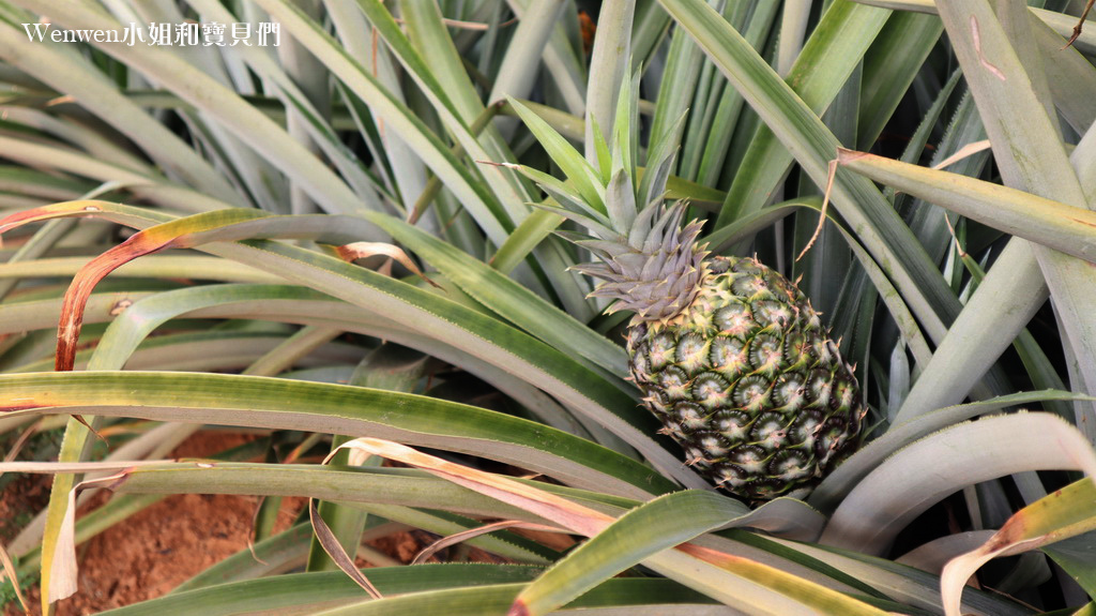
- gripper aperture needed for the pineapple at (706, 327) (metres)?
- ~0.117 metres.
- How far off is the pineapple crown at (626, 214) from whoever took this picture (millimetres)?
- ~532 millimetres.
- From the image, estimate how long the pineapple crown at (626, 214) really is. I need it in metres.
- ~0.171 metres.
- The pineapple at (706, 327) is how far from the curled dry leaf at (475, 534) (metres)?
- ~0.194 metres.
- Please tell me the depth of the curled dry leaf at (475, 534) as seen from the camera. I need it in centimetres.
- ~49.4 centimetres.
